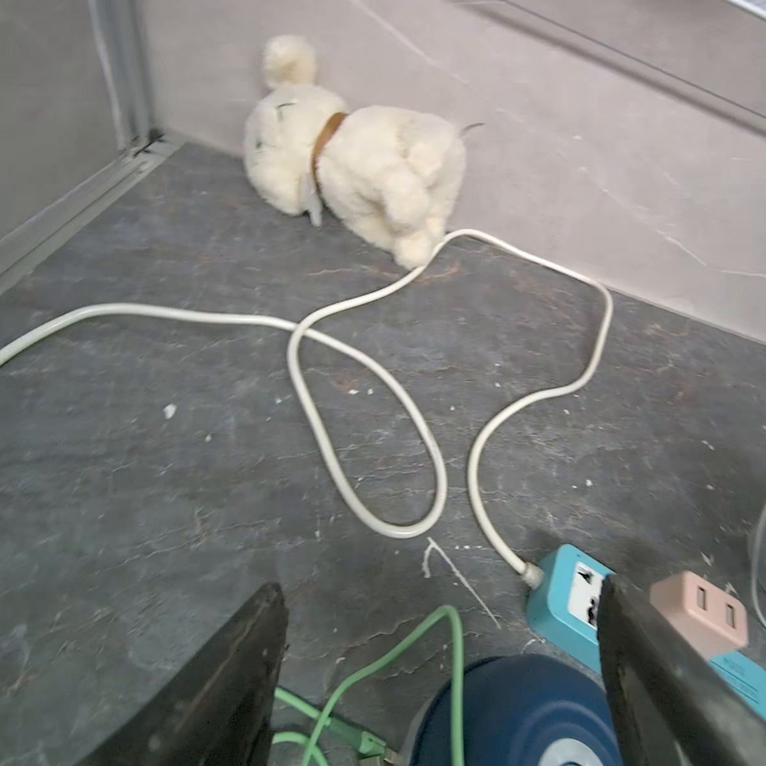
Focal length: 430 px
in gripper frame, up/down to the pink plug adapter?
A) up: 140 millimeters
B) down: 140 millimeters
B
You're trying to reach the pink plug adapter. Move left or right?
A) right
B) left
A
What's the camera depth reading for the pink plug adapter?
A) 118 millimeters
B) 56 millimeters
C) 247 millimeters
C
